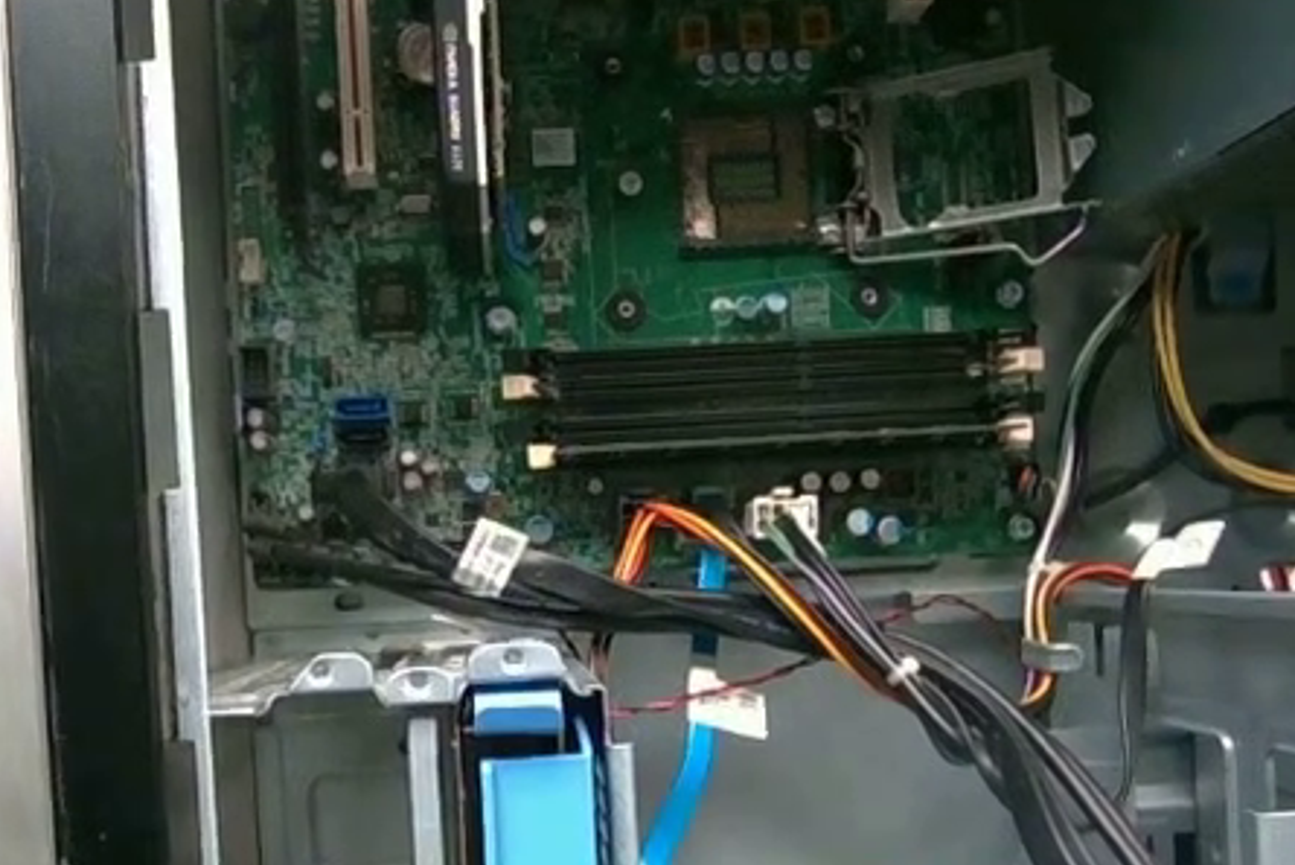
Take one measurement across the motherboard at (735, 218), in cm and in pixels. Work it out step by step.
True span ≈ 24.9 cm
Opposite edges: (234, 218), (1081, 218)
Apparent span = 1081 - 234 = 847 px
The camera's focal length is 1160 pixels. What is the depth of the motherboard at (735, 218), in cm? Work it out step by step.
Depth = focal length * true span / apparent span = 1160 * 24.9 / 847 = 34.1 cm
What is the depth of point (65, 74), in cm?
19.7
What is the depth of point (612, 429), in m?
0.345
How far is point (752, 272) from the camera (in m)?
0.354
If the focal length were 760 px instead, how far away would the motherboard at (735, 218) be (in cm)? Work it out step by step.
Depth = focal length * true span / apparent span = 760 * 24.9 / 847 = 22.3 cm
